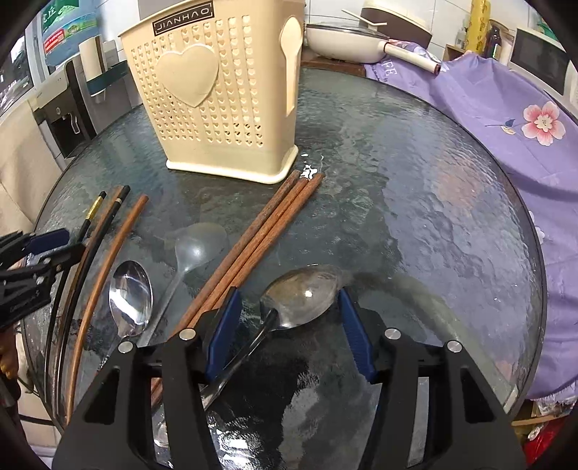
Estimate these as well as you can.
Q1. what is distance of the cream heart-perforated holder @ (217, 98) to the camera
A1. About 13.0 centimeters

Q2. Given 6.8 centimeters, is the large steel spoon @ (299, 297) nearer the camera than that? (yes/no)
A2. No

Q3. Please report the distance between the lens and the point at (330, 160).
A3. About 20.9 centimeters

Q4. Quick one: depth of the point at (208, 242)?
A4. About 15.3 centimeters

Q5. In this image, is the point at (137, 237) over 8 centimeters away from the camera? (yes/no)
A5. Yes

